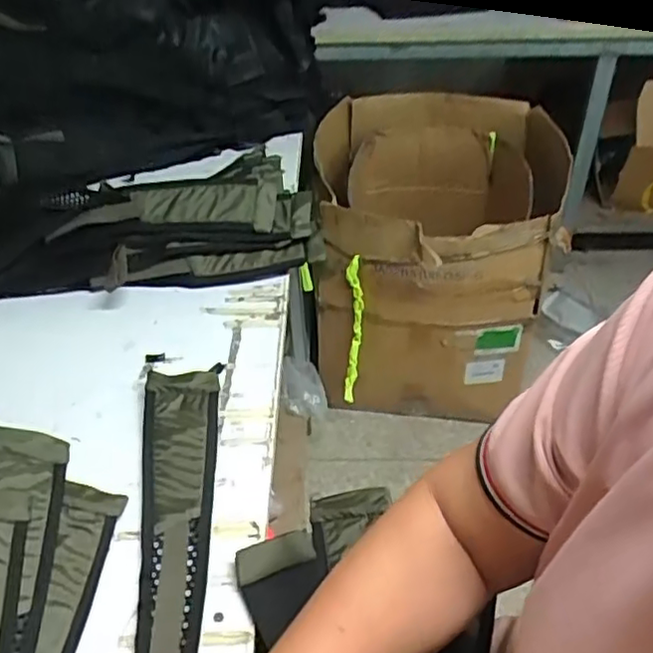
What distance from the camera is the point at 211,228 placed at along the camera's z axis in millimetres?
804

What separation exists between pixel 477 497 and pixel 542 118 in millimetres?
1362

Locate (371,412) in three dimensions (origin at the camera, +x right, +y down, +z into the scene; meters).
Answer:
(0.114, 0.217, 1.637)

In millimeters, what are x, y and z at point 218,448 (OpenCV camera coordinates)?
(-103, 117, 622)

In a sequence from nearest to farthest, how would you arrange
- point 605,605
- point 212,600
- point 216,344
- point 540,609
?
point 605,605
point 540,609
point 212,600
point 216,344

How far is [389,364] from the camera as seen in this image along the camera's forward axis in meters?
1.446

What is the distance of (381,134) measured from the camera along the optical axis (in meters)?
1.671

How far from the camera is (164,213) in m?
0.808

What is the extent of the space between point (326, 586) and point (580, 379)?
205mm

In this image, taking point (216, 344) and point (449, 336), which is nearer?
point (216, 344)

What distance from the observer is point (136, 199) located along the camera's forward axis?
783 mm

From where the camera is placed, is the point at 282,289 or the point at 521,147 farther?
the point at 521,147

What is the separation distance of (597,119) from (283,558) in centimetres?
158.0

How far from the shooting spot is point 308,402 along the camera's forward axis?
1.372 m

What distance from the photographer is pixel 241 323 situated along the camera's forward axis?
0.768 metres

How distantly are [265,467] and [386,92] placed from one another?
1506 millimetres

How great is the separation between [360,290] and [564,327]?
2.387 feet

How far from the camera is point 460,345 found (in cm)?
138.2

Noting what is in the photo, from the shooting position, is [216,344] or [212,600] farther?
[216,344]

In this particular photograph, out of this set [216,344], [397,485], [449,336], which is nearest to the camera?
[216,344]

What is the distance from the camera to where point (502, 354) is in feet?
4.743

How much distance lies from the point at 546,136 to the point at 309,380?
797mm

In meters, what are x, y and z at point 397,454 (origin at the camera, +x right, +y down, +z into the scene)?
(0.173, 0.311, 1.582)
